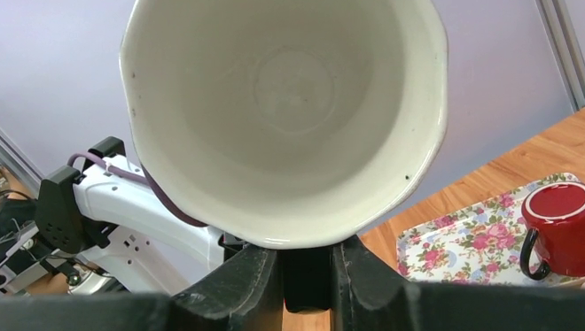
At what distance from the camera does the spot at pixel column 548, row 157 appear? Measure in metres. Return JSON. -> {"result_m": 0.653}
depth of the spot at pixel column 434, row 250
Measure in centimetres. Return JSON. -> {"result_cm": 61.9}
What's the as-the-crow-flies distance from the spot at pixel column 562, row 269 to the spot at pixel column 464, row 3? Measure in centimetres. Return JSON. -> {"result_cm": 49.3}
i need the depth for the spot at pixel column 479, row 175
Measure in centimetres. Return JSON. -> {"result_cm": 72.4}
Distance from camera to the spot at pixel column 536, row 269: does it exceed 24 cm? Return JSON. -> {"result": true}
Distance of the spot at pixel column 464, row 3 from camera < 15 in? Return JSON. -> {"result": false}
